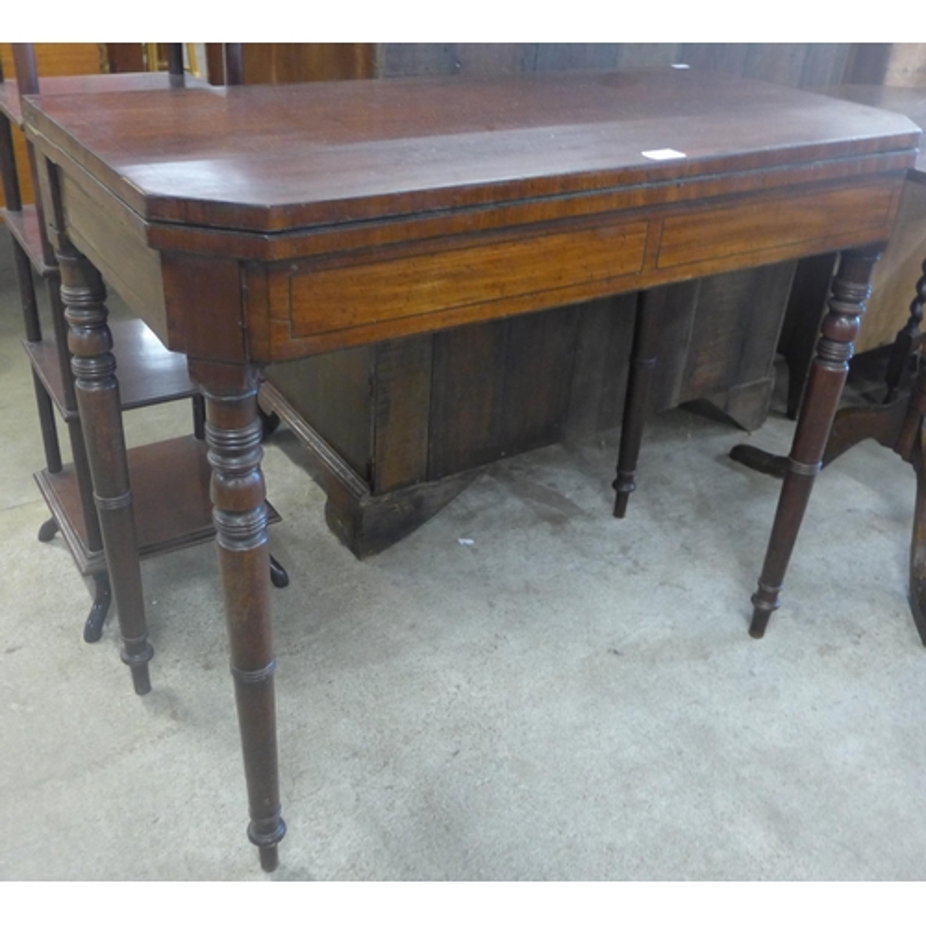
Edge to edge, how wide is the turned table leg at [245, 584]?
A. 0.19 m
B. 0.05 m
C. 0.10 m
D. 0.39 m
B
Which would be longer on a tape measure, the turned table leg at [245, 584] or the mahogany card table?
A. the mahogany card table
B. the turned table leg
A
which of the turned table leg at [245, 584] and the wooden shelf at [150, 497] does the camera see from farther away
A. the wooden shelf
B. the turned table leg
A
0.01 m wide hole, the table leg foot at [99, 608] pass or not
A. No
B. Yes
A
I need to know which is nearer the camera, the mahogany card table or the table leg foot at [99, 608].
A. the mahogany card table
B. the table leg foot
A
